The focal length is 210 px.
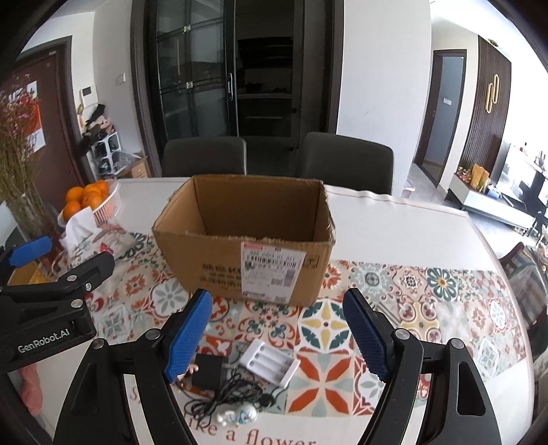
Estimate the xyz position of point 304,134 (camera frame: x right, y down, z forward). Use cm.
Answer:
(21.2, -79.3, 150.2)

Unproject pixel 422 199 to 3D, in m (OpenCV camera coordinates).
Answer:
(1.716, -0.428, 2.050)

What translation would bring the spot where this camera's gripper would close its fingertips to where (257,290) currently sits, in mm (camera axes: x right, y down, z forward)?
(-31, 45, 178)

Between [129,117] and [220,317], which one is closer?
[220,317]

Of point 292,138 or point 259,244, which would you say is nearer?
point 259,244

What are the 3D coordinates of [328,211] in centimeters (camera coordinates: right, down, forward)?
(6.7, -3.2, 27.0)

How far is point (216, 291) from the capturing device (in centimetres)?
32.8

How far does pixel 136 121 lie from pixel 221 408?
197.9cm

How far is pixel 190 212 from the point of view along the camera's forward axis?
0.361 meters

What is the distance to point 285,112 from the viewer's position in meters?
2.828

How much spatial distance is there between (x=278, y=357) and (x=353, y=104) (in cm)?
138.6

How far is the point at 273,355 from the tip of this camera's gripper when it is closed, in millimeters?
191

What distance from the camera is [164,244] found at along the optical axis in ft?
0.845

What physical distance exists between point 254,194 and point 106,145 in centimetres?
186.2

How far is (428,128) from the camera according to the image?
2.482 metres

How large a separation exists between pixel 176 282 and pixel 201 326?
12.28 inches

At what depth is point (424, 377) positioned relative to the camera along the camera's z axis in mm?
217

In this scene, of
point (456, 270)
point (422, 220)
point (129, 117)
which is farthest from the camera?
point (129, 117)

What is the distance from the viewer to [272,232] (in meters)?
0.417

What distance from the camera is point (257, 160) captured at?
2508mm

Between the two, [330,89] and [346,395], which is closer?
[346,395]

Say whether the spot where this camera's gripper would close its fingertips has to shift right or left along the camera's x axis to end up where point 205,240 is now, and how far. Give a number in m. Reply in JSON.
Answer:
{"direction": "left", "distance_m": 0.086}

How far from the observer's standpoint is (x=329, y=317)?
1.049 feet

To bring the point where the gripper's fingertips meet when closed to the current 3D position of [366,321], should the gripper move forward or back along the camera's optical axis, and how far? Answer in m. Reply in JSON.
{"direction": "back", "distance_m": 0.045}

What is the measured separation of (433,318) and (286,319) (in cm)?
28.4

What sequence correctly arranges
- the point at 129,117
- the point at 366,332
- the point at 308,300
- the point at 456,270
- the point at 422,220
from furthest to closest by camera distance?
the point at 129,117
the point at 422,220
the point at 456,270
the point at 308,300
the point at 366,332

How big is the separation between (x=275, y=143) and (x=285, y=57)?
140.4cm
